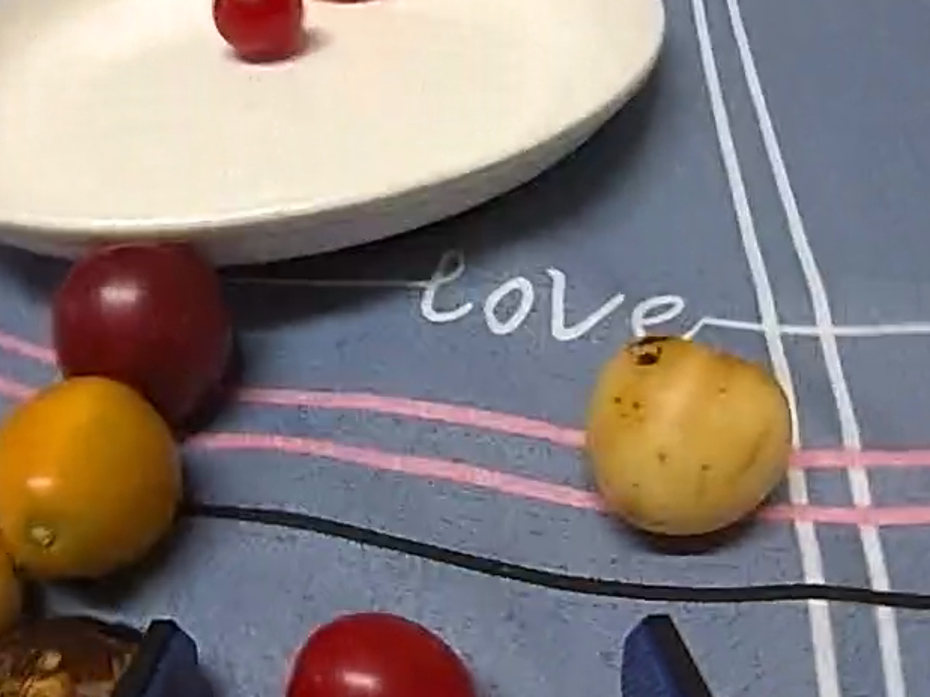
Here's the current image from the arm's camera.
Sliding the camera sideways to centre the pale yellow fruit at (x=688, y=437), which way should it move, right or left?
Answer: Right
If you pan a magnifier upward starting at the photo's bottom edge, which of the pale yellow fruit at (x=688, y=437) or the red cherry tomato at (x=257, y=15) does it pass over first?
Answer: The pale yellow fruit
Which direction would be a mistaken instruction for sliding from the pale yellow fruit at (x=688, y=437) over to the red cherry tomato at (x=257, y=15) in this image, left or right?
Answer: Right
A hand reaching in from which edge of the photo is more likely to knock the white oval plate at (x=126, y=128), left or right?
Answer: Left
